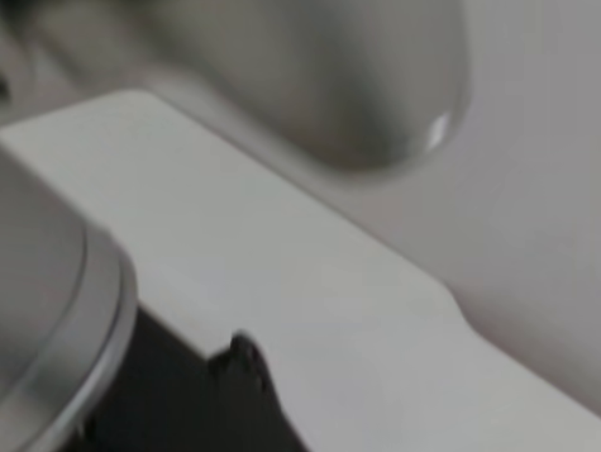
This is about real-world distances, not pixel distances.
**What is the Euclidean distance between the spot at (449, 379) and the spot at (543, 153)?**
0.155 metres

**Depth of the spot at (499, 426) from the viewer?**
0.477 metres

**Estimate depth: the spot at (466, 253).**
0.533 metres

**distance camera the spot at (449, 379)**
0.499 metres

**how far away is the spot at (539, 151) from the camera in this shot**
0.456 metres

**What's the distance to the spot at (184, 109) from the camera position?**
0.715 metres

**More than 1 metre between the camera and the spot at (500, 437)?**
No

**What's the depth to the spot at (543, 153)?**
0.455 metres

